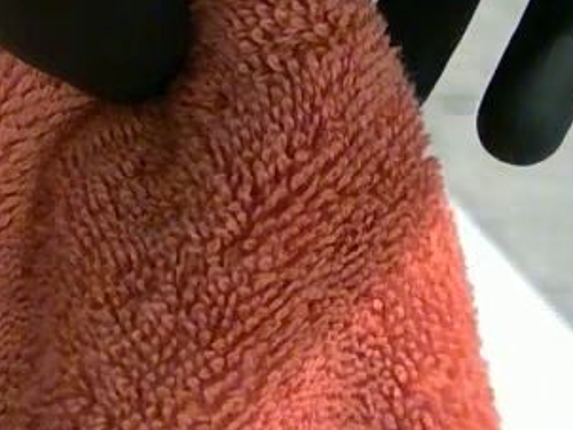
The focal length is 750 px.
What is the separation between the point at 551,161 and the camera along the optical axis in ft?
2.169

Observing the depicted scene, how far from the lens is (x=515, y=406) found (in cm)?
53.7

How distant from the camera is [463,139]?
0.693 m

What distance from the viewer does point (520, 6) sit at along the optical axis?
63.6cm

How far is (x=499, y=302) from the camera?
0.635m

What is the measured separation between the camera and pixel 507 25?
64.6 cm

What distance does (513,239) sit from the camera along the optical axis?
2.287ft

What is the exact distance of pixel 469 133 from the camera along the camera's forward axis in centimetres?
68.9

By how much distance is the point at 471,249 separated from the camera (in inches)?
26.36
